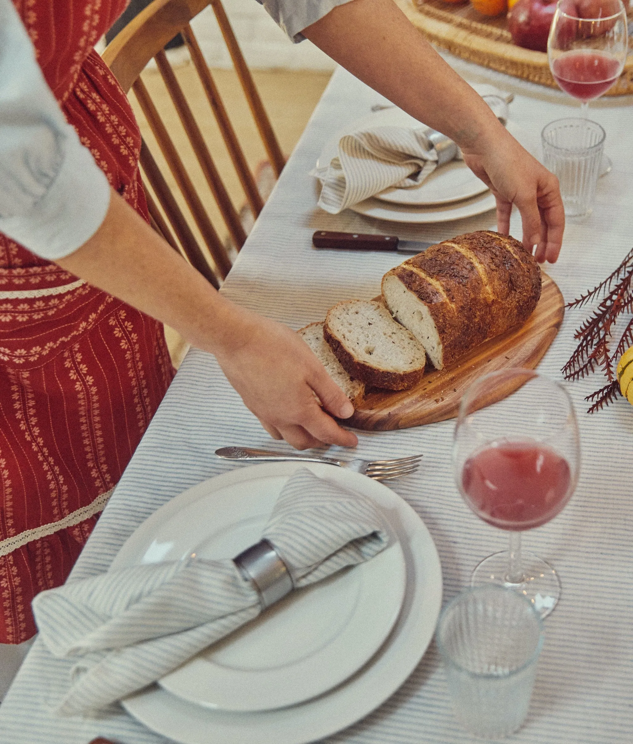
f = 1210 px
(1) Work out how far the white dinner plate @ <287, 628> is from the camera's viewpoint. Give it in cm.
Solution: Around 100.5 cm
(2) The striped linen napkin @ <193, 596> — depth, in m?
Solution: Around 0.984 m
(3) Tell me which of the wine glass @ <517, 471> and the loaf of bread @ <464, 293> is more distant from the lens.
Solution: The loaf of bread
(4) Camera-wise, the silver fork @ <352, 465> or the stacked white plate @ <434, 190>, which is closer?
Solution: The silver fork
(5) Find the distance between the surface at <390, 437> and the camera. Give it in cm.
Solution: Around 123.0 cm
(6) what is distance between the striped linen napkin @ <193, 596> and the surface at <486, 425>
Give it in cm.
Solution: Around 27.6 cm
